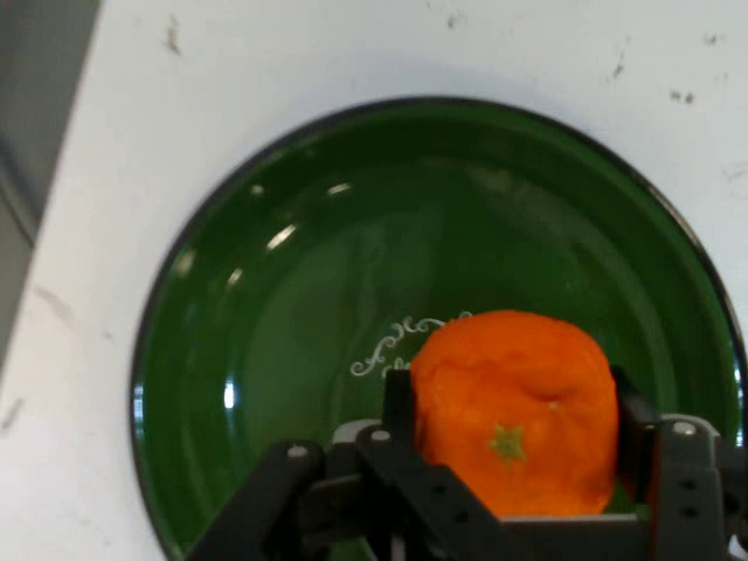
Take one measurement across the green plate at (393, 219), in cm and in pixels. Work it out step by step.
True size ≈ 20.8 cm
Opposite edges: (134, 361), (697, 242)
Size in pixels = sqrt((697 - 134)^2 + (361 - 242)^2) = 575 px
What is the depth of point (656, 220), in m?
0.244
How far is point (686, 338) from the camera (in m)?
0.246
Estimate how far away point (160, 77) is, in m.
0.315
